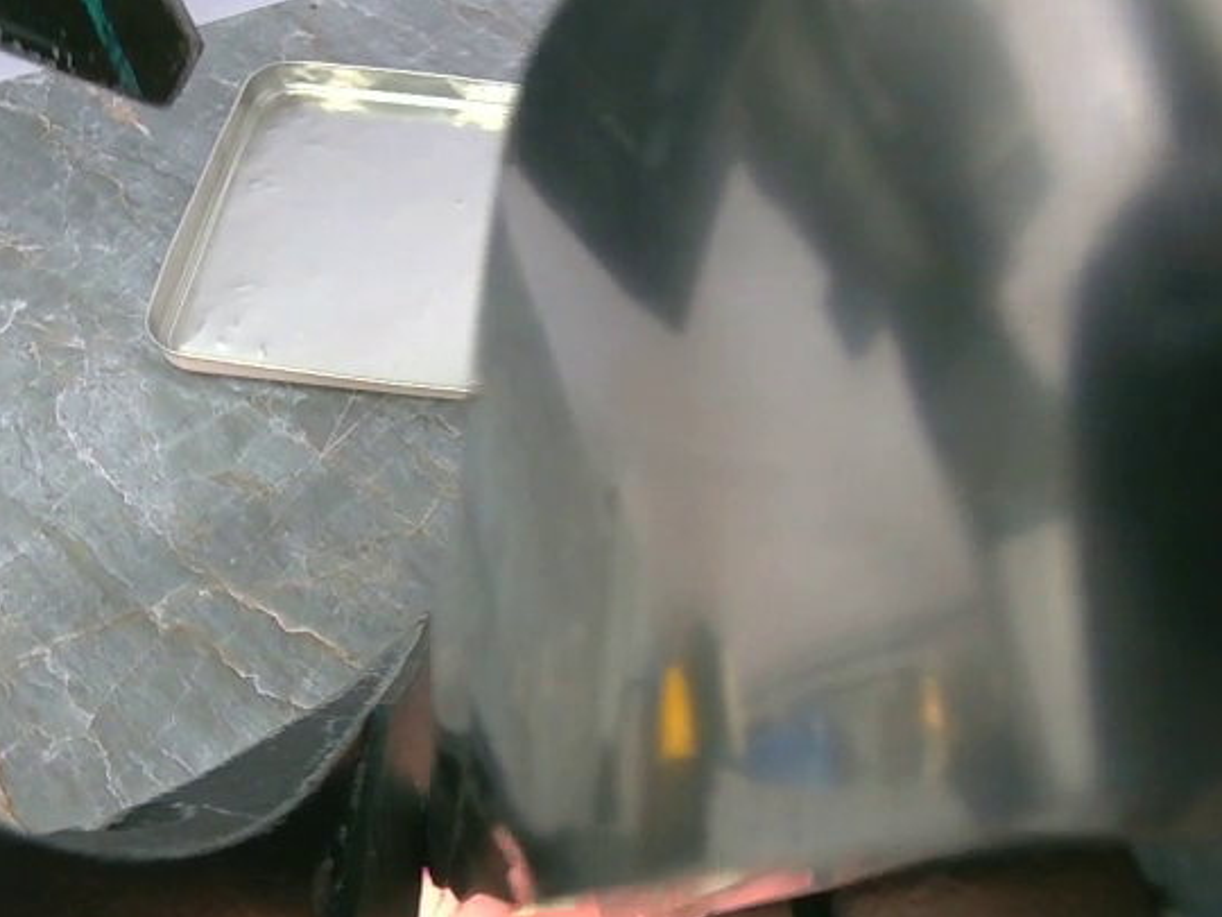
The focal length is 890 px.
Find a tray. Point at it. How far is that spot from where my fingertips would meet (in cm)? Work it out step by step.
Where the fingertips would meet: pixel (559, 648), depth ~ 14.9 cm
Tray: pixel (326, 256), depth ~ 37.4 cm
Ahead = object depth - fingertip depth = 37.4 - 14.9 = 22.5 cm
Right of the fingertips ~ -10.2 cm
Down from the fingertips ~ -13.4 cm
Distance = sqrt(ahead**2 + right**2 + down**2) = sqrt(22.5**2 + (-10.2)**2 + (-13.4)**2) = 28.1 cm
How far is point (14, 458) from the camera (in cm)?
31.8
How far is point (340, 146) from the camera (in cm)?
41.0
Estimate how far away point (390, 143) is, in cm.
41.3
